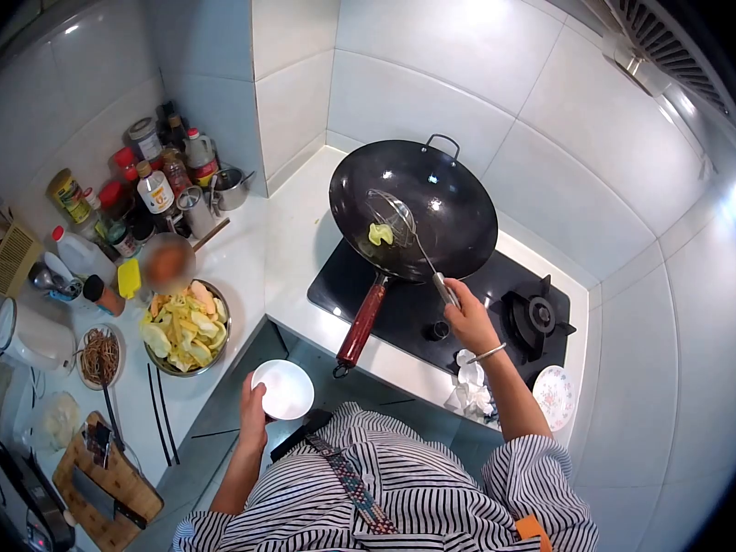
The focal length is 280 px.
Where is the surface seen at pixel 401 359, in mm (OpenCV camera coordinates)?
(76, 190, 619)

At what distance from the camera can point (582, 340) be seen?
2.423 feet

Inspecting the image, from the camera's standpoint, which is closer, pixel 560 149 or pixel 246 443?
pixel 246 443

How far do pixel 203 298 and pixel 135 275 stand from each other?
8.94 inches

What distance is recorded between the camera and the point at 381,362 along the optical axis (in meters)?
0.611

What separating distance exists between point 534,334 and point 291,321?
2.097 ft

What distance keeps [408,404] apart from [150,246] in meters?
1.256

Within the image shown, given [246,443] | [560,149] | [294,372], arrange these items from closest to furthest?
1. [246,443]
2. [294,372]
3. [560,149]

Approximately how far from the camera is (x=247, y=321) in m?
0.599

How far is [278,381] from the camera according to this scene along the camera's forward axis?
1.629ft

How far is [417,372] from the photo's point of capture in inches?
24.01

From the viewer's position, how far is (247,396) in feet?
1.376

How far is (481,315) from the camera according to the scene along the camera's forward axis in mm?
378

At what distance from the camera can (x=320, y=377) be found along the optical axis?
130.1 centimetres

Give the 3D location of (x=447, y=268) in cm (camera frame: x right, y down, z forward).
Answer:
(18.9, -1.8, 65.9)

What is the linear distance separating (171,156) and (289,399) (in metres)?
0.630

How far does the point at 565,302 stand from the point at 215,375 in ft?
3.410

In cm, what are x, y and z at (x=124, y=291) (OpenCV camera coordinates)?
(-59.1, 3.8, 49.4)

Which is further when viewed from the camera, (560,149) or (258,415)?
(560,149)

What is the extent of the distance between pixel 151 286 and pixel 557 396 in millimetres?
1134

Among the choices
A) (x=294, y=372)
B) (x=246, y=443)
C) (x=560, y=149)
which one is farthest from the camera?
(x=560, y=149)

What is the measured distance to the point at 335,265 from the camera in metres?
0.685
